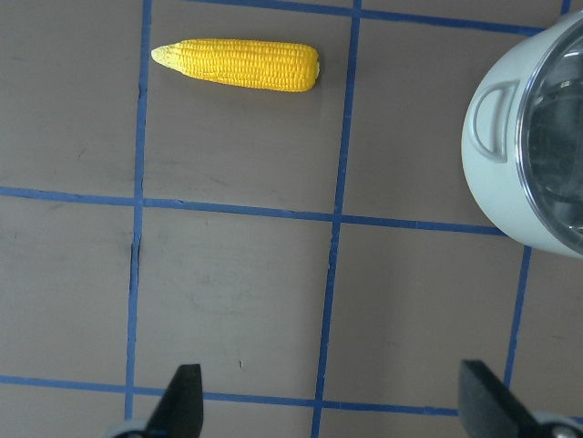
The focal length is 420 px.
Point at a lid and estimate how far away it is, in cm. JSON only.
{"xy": [549, 139], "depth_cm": 45.7}
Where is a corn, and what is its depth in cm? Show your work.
Location: (243, 63)
Opposite edges: (152, 57), (318, 69)
Apparent size = √((318 − 152)² + (69 − 57)²) = 166 px
Physical size ≈ 18.4 cm
Depth = focal length × physical size ÷ apparent size = 420 × 18.4 ÷ 166 = 46.6 cm
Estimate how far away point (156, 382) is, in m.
0.532
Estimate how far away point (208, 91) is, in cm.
49.4
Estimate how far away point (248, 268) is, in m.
0.517
